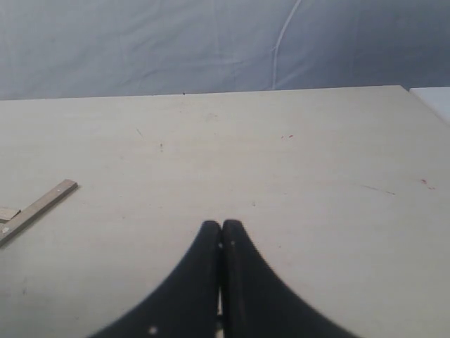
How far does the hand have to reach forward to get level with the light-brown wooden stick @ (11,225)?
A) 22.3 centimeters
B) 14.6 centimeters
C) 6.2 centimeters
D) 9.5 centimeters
A
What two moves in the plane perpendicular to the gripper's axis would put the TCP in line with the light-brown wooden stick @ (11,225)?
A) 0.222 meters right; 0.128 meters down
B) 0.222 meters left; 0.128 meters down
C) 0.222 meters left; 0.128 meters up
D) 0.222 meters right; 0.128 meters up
B
